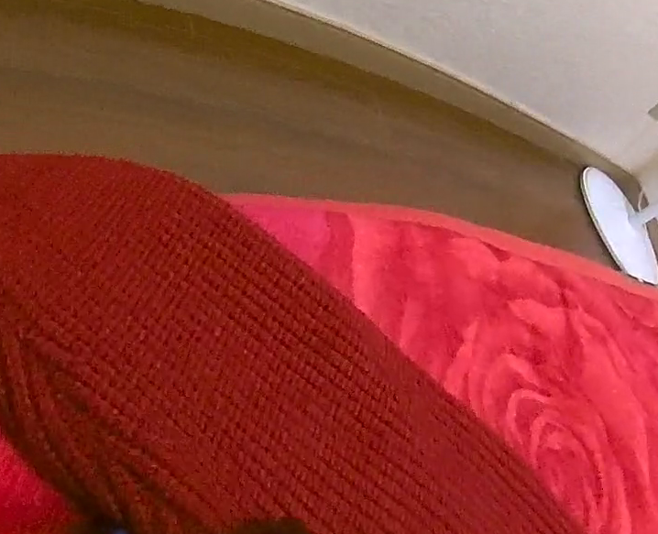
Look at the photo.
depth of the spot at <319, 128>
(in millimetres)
Relative to the camera, the spot at <319, 128> sits at a depth of 1206 mm.
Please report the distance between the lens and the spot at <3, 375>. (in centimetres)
In this image, the depth of the spot at <3, 375> is roughly 14.7 cm.
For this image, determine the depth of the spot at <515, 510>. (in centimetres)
The spot at <515, 510> lies at roughly 23.2 cm from the camera.
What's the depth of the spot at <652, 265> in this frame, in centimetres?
From the viewpoint of this photo, the spot at <652, 265> is 188.6 cm away.
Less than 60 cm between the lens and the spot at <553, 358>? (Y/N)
Y
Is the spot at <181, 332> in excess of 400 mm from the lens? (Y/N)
N
